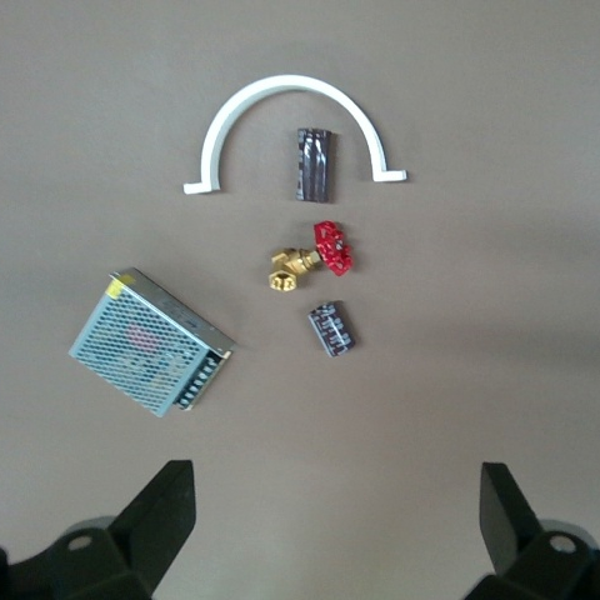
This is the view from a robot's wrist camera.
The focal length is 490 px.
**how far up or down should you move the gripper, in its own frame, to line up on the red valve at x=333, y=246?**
up by 90 mm

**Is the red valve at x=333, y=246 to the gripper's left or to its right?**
left

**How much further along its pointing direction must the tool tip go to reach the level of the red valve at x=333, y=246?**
266 mm

